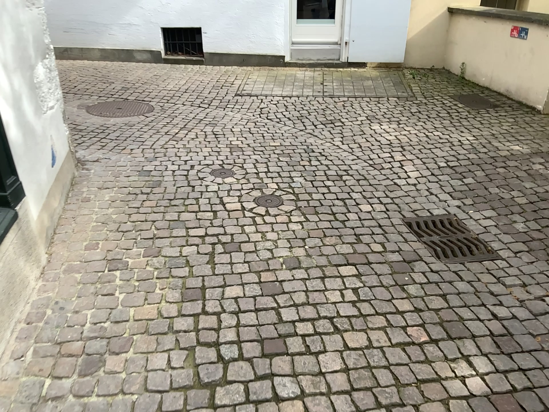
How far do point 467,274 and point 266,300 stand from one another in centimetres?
112

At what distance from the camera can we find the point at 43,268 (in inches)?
92.8

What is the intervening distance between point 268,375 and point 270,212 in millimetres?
1391

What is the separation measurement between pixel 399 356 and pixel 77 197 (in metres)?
2.33

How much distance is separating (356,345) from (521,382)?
2.15 ft

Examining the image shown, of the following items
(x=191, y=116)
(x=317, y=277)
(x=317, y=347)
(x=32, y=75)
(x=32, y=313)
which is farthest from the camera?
(x=191, y=116)

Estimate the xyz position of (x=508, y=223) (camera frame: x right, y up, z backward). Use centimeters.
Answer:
(155, -11, -298)

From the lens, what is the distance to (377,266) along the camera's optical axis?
99.2 inches

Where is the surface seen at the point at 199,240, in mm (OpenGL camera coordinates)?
(-417, -202, -2713)

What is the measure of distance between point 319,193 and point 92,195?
1.60 meters

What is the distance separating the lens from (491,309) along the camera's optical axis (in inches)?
87.0

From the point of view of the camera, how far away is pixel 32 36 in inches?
106

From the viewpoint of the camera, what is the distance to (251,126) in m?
4.66

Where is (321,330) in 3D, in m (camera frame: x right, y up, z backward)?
(0.23, -0.55, -2.05)

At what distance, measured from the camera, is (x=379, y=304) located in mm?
2217

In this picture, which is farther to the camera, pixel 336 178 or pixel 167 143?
pixel 167 143

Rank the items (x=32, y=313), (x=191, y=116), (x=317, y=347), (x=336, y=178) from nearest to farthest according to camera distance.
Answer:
1. (x=317, y=347)
2. (x=32, y=313)
3. (x=336, y=178)
4. (x=191, y=116)

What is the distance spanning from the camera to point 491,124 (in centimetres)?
465

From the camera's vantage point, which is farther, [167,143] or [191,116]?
[191,116]

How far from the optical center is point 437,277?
96.5 inches

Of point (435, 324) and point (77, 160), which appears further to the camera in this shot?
point (77, 160)

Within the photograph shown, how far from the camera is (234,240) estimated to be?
8.93 feet

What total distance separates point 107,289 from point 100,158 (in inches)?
71.2
